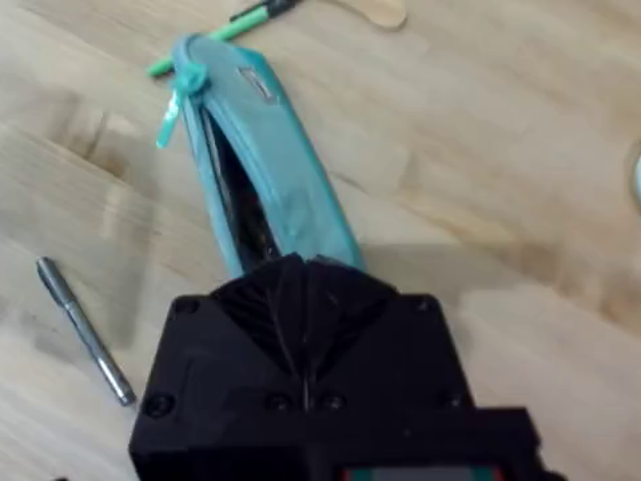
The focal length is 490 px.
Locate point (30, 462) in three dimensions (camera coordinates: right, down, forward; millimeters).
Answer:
(-244, 187, 403)

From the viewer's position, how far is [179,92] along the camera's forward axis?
30.0 cm

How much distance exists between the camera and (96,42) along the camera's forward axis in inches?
16.43

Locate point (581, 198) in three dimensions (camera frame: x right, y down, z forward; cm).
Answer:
(20.3, -3.3, 38.9)

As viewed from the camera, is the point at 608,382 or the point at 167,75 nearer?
the point at 608,382

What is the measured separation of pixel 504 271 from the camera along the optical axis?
0.39 m

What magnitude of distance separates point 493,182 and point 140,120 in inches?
11.70

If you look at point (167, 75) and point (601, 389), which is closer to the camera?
point (601, 389)

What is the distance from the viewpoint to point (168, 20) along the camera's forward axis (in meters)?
0.41

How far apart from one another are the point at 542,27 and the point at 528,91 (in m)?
0.05

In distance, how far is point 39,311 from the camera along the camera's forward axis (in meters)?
0.41

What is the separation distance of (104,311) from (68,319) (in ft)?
0.11

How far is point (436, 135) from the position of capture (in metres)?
0.40

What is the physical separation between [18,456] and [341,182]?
14.02 inches

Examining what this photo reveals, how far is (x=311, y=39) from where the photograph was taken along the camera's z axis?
40.6 cm

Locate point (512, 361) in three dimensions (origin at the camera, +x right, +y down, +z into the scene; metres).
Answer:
(0.148, 0.094, 0.387)

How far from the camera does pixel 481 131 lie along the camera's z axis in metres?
0.40

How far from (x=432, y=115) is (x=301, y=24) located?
0.13 m

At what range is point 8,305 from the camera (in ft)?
1.35

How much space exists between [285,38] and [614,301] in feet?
1.10
